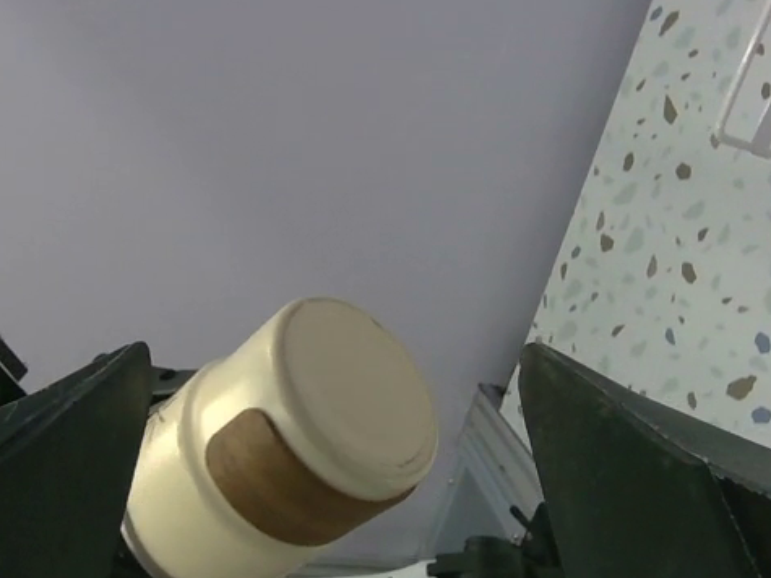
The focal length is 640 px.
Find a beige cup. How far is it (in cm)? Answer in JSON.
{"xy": [301, 434], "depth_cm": 16.4}
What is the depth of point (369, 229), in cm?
70.9
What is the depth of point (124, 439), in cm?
13.1
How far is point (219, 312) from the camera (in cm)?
71.2
